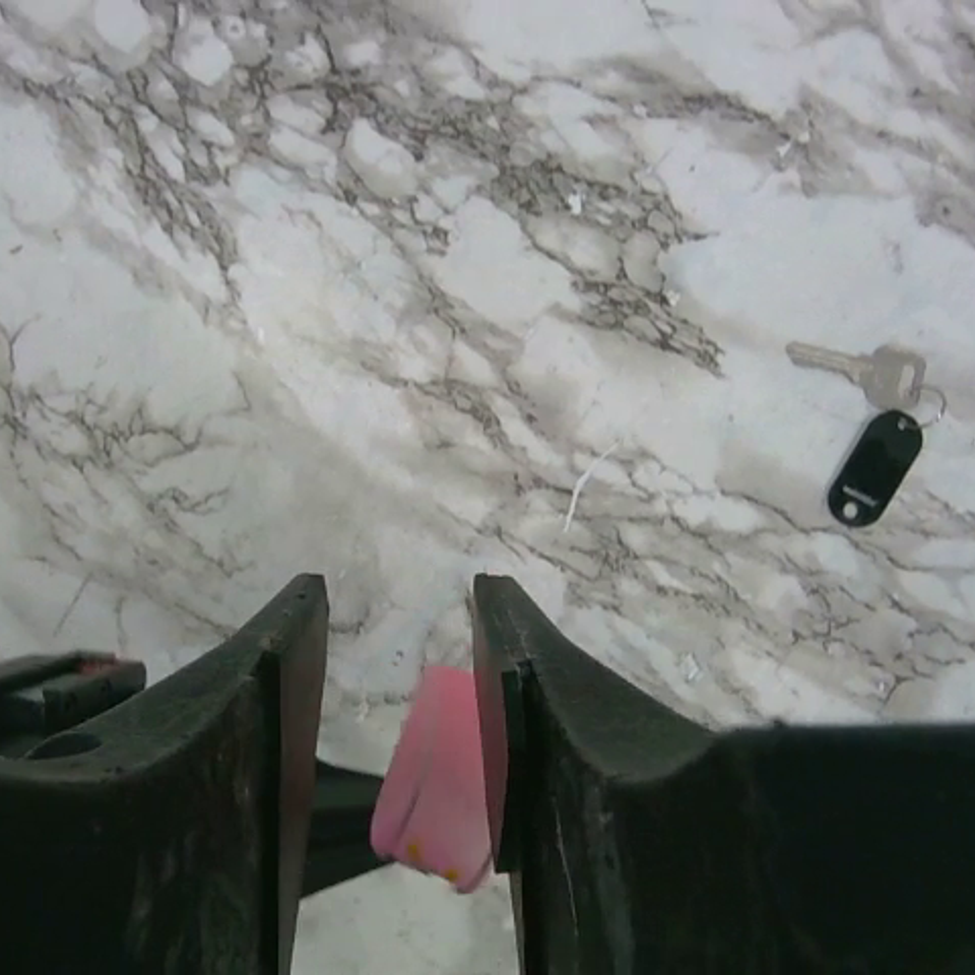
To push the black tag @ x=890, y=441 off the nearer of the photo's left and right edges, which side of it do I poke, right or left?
left
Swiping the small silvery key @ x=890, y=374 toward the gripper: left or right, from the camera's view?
left
